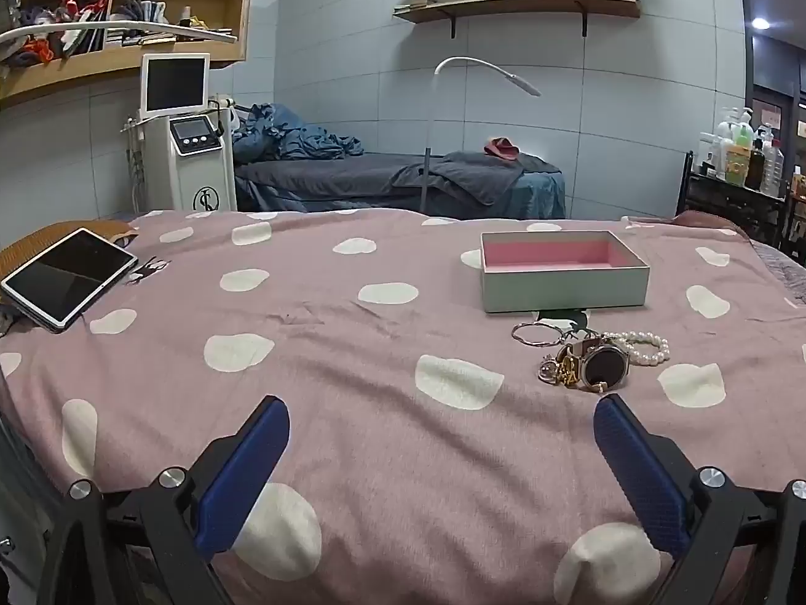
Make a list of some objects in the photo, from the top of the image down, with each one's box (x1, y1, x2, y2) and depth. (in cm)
1. white medical machine: [136, 53, 237, 212]; 115.2 cm
2. blue blanket: [232, 104, 364, 164]; 177.8 cm
3. open rectangular box: [481, 231, 650, 313]; 53.5 cm
4. pearl bracelet: [601, 331, 670, 366]; 31.4 cm

